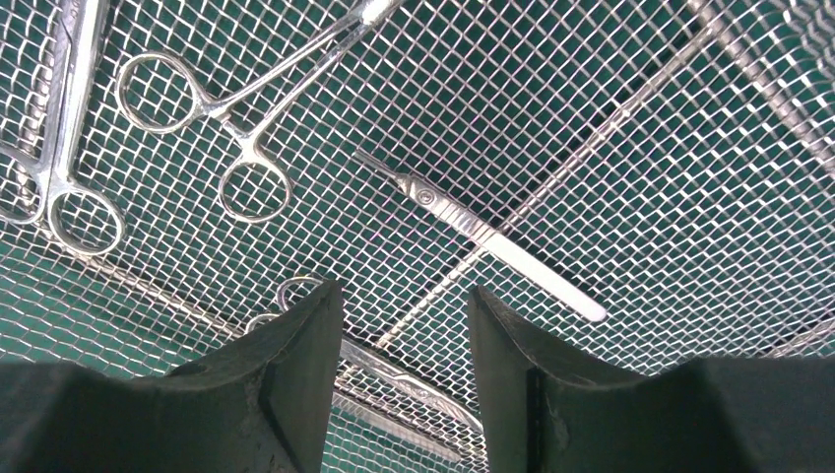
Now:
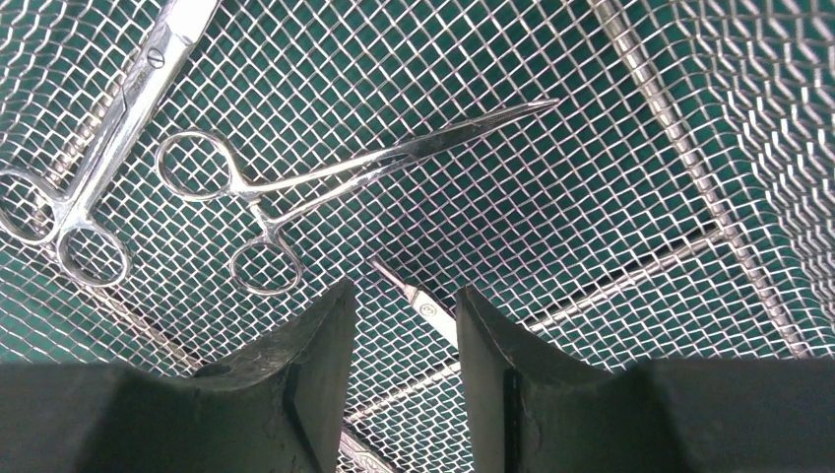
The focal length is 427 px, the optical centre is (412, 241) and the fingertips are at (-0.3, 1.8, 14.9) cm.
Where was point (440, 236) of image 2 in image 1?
[418, 111]
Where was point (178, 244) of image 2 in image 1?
[165, 189]
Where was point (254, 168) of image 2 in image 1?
[216, 82]
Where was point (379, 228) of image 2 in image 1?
[355, 117]
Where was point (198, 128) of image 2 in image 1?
[150, 50]
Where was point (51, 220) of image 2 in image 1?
[37, 195]
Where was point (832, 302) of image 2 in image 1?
out of view
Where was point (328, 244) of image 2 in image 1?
[310, 150]
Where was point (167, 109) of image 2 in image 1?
[114, 39]
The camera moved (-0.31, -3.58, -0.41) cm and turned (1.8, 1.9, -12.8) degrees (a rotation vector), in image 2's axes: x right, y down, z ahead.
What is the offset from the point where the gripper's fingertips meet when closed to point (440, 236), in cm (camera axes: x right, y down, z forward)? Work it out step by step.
In image 1: (418, 111)
Lens distortion: small
Corrected for the turn = (418, 111) rotated by (-1.8, -1.9, 12.8) degrees = (431, 128)
Disparity in y = 128 - 236 = -108 px
Pixels from centre = 128 - 241 = -113 px
Depth = (focal length * move down - pixels from centre * move ahead) / disparity = (427 * (-3.58) - (-113) * (-0.41)) / (-108) = (-1528.66 - 46.33) / (-108) = -1574.99 / (-108) = 14.6 cm
Right of the camera = (x - centre x) * depth / focal length = (440 - 412) * 14.6 / 427 = 1.0 cm
Down from the camera = (y - centre y) * depth / focal length = (236 - 241) * 14.6 / 427 = -0.2 cm
From the fingertips = (right, down, depth) - fingertips = (1.0, -0.2, 14.6) - (-0.3, 1.8, 14.9) = (1.3, -2.0, -0.3) cm
Between the fingers? maybe
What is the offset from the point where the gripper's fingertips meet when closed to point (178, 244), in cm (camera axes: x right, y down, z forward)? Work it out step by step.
In image 1: (165, 189)
Lens distortion: small
Corrected for the turn = (165, 189) rotated by (-1.8, -1.9, 12.8) degrees = (164, 146)
Disparity in y = 146 - 244 = -98 px
Pixels from centre = 146 - 241 = -95 px
Depth = (focal length * move down - pixels from centre * move ahead) / disparity = (427 * (-3.58) - (-95) * (-0.41)) / (-98) = (-1528.66 - 38.95) / (-98) = -1567.61 / (-98) = 16.0 cm
Right of the camera = (x - centre x) * depth / focal length = (178 - 412) * 16.0 / 427 = -8.8 cm
Down from the camera = (y - centre y) * depth / focal length = (244 - 241) * 16.0 / 427 = 0.1 cm
From the fingertips = (right, down, depth) - fingertips = (-8.8, 0.1, 16.0) - (-0.3, 1.8, 14.9) = (-8.5, -1.7, 1.1) cm
Between the fingers? no
